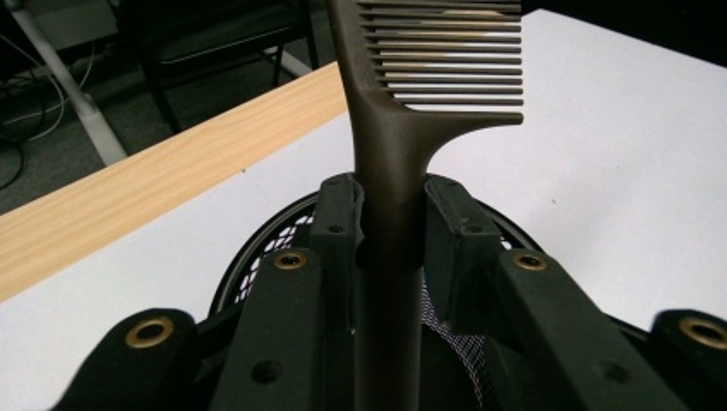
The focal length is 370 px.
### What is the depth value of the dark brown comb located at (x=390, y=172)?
It's roughly 10.1 cm from the lens.

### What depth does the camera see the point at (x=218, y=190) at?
Around 24.8 cm.

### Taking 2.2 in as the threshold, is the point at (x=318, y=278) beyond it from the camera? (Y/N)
Y

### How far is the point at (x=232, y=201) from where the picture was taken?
It's roughly 24.2 cm from the lens.

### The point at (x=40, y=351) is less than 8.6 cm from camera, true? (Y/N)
N

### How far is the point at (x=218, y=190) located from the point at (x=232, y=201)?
It's about 1.5 cm.

